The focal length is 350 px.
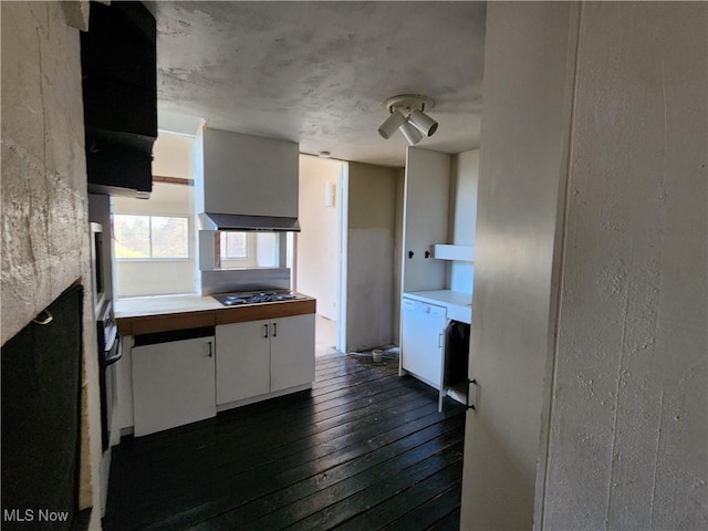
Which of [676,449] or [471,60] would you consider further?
[471,60]

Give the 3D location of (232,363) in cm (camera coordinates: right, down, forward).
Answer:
(-97, 79, 279)

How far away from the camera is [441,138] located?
312 cm

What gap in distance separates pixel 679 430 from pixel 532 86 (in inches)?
37.5

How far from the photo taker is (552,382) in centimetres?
59

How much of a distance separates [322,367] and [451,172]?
2546 millimetres

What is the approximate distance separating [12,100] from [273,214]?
278 cm

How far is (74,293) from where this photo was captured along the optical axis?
0.94 m

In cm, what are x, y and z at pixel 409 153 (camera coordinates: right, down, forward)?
(56, -112, 348)

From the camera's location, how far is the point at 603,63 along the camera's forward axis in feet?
1.67

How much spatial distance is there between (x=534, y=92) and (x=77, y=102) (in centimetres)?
147

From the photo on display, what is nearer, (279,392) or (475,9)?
(475,9)

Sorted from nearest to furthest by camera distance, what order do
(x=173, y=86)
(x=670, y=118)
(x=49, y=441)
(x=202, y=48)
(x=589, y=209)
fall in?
(x=670, y=118) < (x=589, y=209) < (x=49, y=441) < (x=202, y=48) < (x=173, y=86)

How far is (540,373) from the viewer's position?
3.29 ft

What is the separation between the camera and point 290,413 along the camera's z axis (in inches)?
112

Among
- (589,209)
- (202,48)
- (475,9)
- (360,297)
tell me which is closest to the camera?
(589,209)

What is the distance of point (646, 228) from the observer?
1.54ft

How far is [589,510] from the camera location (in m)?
0.54

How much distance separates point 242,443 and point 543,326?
222 centimetres

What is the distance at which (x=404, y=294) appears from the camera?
11.6 feet

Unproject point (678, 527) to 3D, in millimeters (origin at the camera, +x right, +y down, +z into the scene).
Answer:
(421, 339, 451)

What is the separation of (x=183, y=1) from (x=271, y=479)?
7.86 feet

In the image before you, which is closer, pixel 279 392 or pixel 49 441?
pixel 49 441
